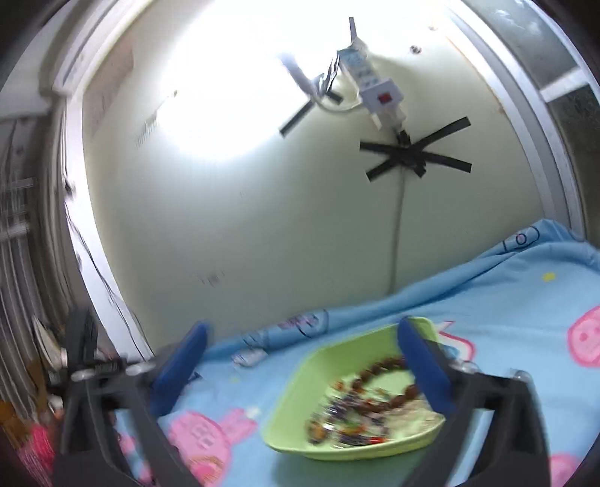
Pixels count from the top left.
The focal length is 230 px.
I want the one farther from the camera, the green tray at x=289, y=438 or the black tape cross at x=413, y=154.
the black tape cross
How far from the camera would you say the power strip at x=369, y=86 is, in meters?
~0.273 meters
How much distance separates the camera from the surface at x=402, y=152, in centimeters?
~33.7 centimeters
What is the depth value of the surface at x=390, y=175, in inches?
~14.2 inches
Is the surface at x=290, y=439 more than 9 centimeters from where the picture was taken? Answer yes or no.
yes
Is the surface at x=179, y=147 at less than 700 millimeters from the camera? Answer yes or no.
yes
